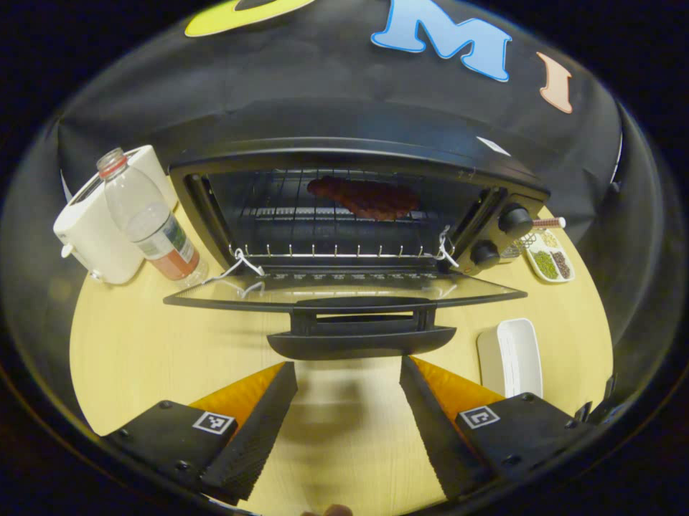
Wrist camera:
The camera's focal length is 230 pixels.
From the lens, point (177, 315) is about 23.8 cm away.
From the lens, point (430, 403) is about 8.1 cm away.
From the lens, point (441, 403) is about 7.9 cm away.
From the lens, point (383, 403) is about 19.7 cm away.
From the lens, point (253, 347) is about 22.5 cm away.
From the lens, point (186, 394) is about 17.5 cm away.
